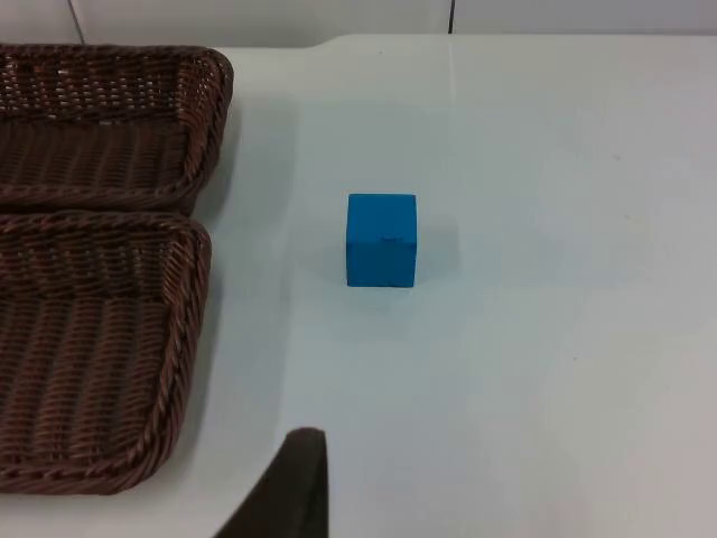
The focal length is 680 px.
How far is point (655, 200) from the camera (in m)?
0.56
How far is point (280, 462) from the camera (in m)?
0.10
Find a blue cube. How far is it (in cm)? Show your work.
Pixel: (382, 235)
Endpoints: (381, 194), (381, 286)
Apparent size = 286 - 194 = 92 px
Physical size ≈ 6.6 cm
Depth = focal length × physical size / apparent size = 680 × 6.6 / 92 = 48.8 cm
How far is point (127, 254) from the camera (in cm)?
46.4
